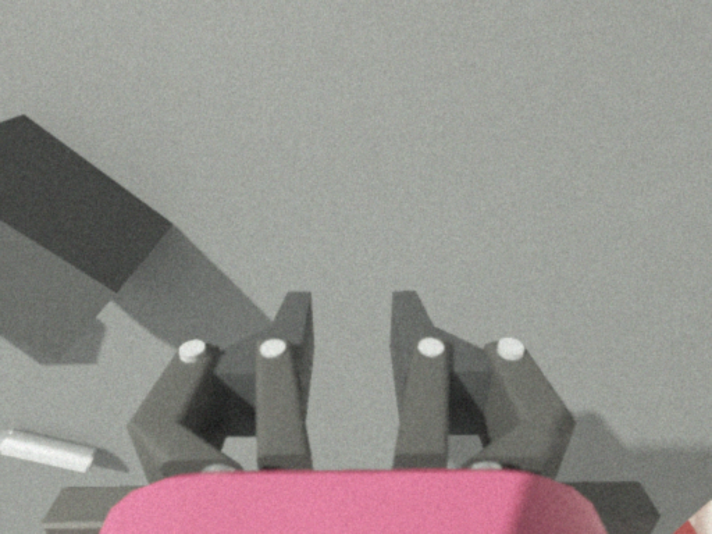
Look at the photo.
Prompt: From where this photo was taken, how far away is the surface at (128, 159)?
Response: Roughly 128 millimetres from the viewpoint.

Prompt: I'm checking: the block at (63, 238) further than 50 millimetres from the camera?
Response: yes

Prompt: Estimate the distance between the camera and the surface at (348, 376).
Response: Roughly 177 millimetres.

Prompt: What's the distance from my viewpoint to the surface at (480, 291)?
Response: Depth: 154 millimetres.

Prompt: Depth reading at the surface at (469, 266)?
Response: That's 148 millimetres.

